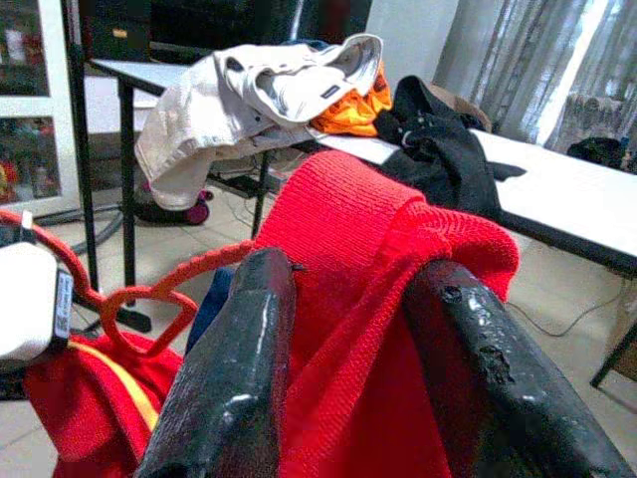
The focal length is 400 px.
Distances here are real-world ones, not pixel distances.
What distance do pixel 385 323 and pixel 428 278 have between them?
0.01 meters

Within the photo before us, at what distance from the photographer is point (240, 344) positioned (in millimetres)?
63

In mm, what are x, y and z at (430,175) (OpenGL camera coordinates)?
(163, 87, -574)

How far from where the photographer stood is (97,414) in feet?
0.76

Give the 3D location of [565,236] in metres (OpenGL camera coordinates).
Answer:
(0.322, 0.000, -0.514)

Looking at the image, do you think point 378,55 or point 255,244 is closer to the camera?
point 255,244

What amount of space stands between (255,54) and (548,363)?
2.502ft

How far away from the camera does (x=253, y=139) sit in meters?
0.70

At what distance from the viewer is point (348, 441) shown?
0.09 meters

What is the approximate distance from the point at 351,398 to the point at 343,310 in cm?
2.2

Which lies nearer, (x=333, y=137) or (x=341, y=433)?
(x=341, y=433)

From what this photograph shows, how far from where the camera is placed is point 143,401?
0.771 ft

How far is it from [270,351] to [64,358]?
0.22 metres

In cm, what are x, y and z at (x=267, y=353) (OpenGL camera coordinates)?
(-0.8, -1.8, -6.3)

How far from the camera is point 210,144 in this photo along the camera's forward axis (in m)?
0.70

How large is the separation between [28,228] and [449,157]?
0.52 metres

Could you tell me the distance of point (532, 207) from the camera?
580 millimetres

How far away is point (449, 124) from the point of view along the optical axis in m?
0.71

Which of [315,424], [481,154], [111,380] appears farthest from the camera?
[481,154]

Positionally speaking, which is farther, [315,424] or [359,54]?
[359,54]

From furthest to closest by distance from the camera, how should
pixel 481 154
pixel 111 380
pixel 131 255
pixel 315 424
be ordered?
pixel 131 255 → pixel 481 154 → pixel 111 380 → pixel 315 424

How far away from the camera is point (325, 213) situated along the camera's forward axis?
108 millimetres
